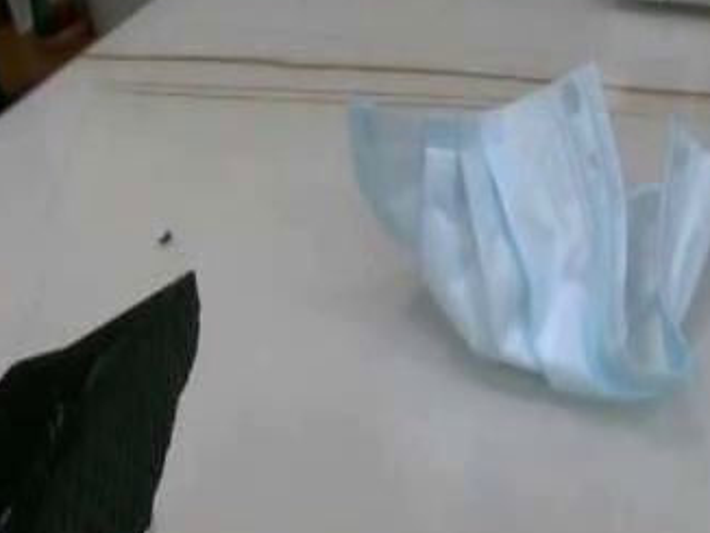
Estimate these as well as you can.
[request] Estimate how far from the lens the crumpled light-blue face mask @ (x=549, y=255) is. Reply in plain English.
[reply] The crumpled light-blue face mask @ (x=549, y=255) appears at a camera distance of 22.0 cm.
[request] Estimate how far from the lens pixel (x=166, y=79) is. Reply in plain English.
[reply] Pixel (x=166, y=79) appears at a camera distance of 40.2 cm.
[request] Estimate how far from the lens pixel (x=702, y=531) is. Reply in plain English.
[reply] Pixel (x=702, y=531) appears at a camera distance of 17.6 cm.
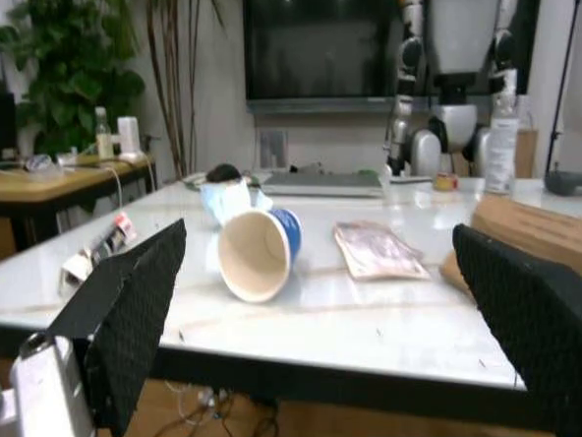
[request] Estimate how far from the lens the tipped blue-white paper cup @ (x=260, y=249) is. Reply in plain English.
[reply] The tipped blue-white paper cup @ (x=260, y=249) appears at a camera distance of 38.4 cm.
[request] Estimate how far from the lens pixel (x=271, y=51) is. Reply in plain English.
[reply] Pixel (x=271, y=51) appears at a camera distance of 244.3 cm.
[request] Estimate how far from the lens pixel (x=37, y=140) is. Reply in plain English.
[reply] Pixel (x=37, y=140) appears at a camera distance of 235.2 cm.
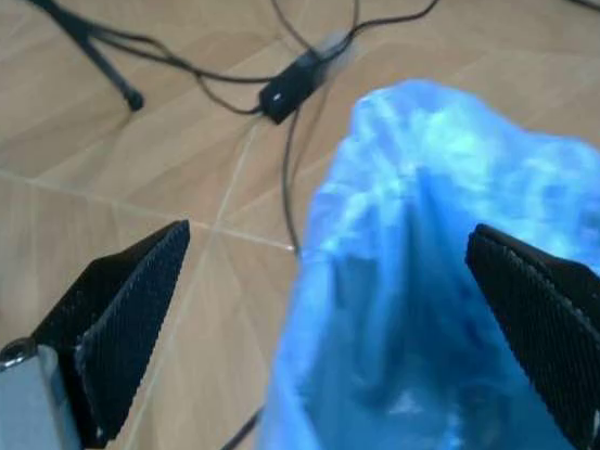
[request] Estimate how far from the lens the trash bin @ (x=444, y=294) is. Reply in plain English.
[reply] The trash bin @ (x=444, y=294) appears at a camera distance of 26.2 cm.
[request] Estimate how far from the lens pixel (x=234, y=323) is. Reply in plain English.
[reply] Pixel (x=234, y=323) appears at a camera distance of 45.4 cm.
[request] Estimate how far from the lens pixel (x=260, y=215) is. Reply in plain English.
[reply] Pixel (x=260, y=215) appears at a camera distance of 52.5 cm.
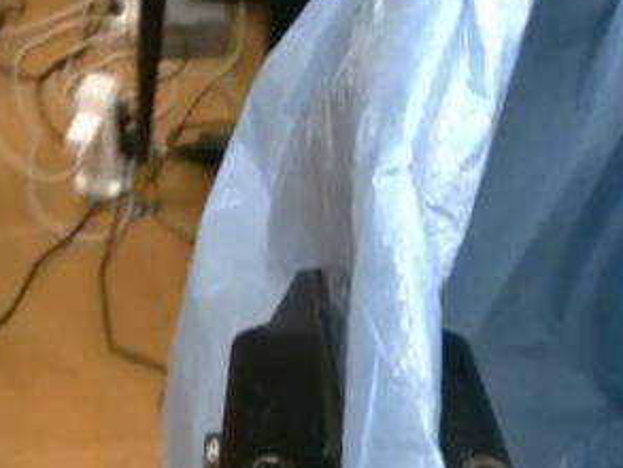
[request] Estimate how far from the lens pixel (x=126, y=18) is. Reply in plain English.
[reply] Pixel (x=126, y=18) appears at a camera distance of 164.3 cm.
[request] Estimate how far from the lens pixel (x=66, y=86) is. Reply in plain English.
[reply] Pixel (x=66, y=86) appears at a camera distance of 149.2 cm.
[request] Estimate how far from the lens pixel (x=115, y=271) is. Reply in plain English.
[reply] Pixel (x=115, y=271) appears at a camera distance of 119.4 cm.
